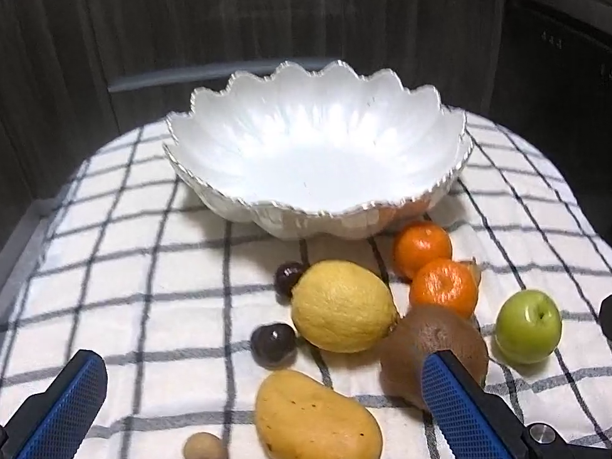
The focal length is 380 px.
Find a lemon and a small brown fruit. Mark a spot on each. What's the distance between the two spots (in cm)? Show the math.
Lemon: pixel (343, 308), depth ≈ 20.6 cm
Small brown fruit: pixel (430, 327), depth ≈ 18.7 cm
Gap in the image plane ≈ 4.6 cm
Depth gap = 20.6 - 18.7 = 1.9 cm
Total distance = sqrt(gap in the image plane^2 + depth gap^2) = sqrt(4.6^2 + 1.9^2) = 5.0 cm
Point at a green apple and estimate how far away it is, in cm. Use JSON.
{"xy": [527, 325], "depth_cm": 19.0}
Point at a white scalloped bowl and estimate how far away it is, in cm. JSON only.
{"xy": [298, 152], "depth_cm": 41.2}
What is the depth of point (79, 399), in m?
0.088
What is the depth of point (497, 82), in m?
0.786
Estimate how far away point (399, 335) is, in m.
0.195
